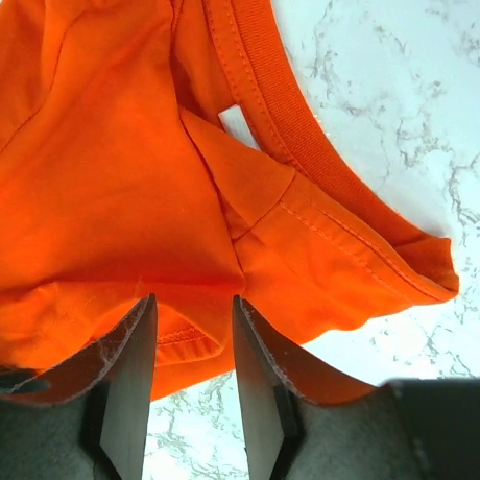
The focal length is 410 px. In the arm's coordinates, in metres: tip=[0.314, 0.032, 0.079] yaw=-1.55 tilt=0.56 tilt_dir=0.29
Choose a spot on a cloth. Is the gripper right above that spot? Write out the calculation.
Cloth: at (57, 176)
Going straight down, the gripper lands at: (212, 258)
Offset right in the image ≈ -0.077 m
Offset up in the image ≈ 0.039 m
Image right, in the arm's axes = (cos(yaw), sin(yaw)) = (cos(-1.55), sin(-1.55)) = (0.021, -1.000)
Image up, in the arm's axes = (-sin(yaw), cos(yaw)) = (1.000, 0.021)
Move = offset right * image right + offset up * image up = -0.077 * (0.021, -1.000) + 0.039 * (1.000, 0.021) = (0.037, 0.078) m
Target = tip + move = (0.314, 0.032) + (0.037, 0.078) = (0.351, 0.110) m
Distance to move = sqrt(0.037^2 + 0.078^2) = 0.086 m
Lined up (within 0.02 m)? 0.086 >= 0.02, so no
